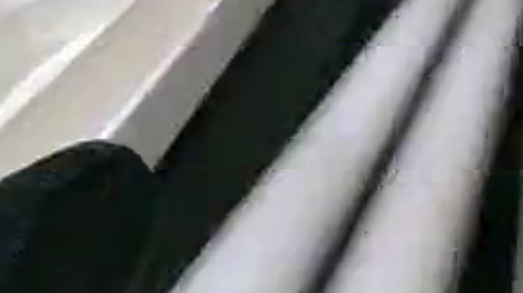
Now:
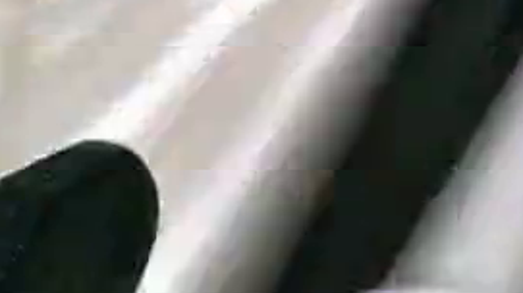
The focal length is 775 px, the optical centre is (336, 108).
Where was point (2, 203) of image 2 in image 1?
on the gripper
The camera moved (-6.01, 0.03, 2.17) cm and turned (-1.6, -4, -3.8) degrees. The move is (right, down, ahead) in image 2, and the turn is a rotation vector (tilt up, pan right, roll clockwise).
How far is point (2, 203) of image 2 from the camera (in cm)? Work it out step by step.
Match in image 1: it moves with the camera, so can't triangulate
Depth by eye: about 7.5 cm
